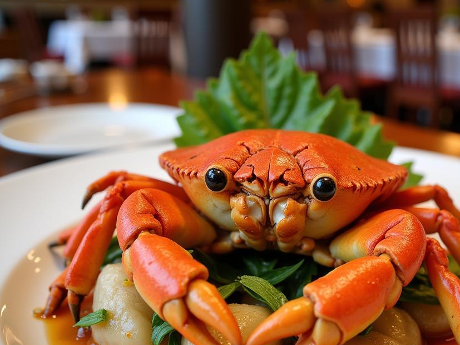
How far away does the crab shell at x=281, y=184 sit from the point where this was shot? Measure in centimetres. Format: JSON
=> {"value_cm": 41.2}
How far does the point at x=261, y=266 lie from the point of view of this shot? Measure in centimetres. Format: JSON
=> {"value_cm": 45.3}
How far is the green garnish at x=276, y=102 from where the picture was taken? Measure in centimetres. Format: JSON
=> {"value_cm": 56.3}
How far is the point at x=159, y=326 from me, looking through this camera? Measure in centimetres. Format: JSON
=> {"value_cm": 40.0}
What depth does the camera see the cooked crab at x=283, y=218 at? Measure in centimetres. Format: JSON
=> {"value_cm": 41.5}
